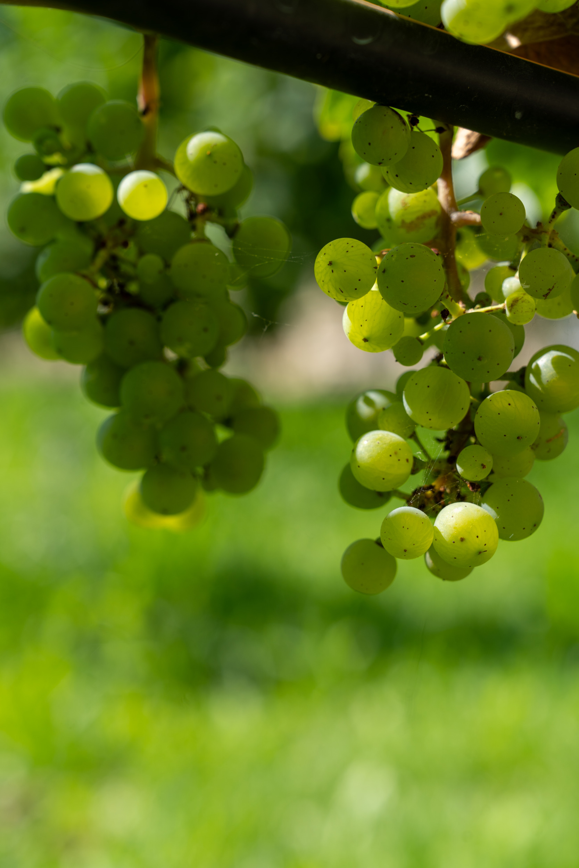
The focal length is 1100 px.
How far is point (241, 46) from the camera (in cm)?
18.6
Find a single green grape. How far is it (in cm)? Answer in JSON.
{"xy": [507, 423], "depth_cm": 22.4}
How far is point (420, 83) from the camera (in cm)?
19.6
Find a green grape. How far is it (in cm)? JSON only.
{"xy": [478, 347], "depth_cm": 22.1}
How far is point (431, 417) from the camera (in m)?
0.23
